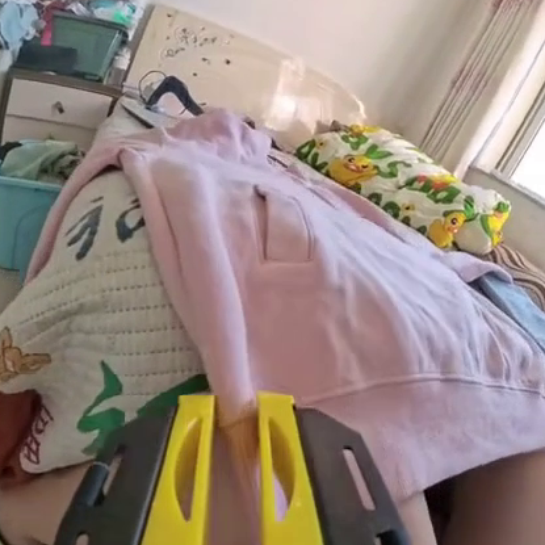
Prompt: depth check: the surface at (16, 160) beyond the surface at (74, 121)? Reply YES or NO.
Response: NO

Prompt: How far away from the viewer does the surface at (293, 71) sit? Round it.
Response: 3.0m

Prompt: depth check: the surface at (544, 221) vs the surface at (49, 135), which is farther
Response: the surface at (544, 221)

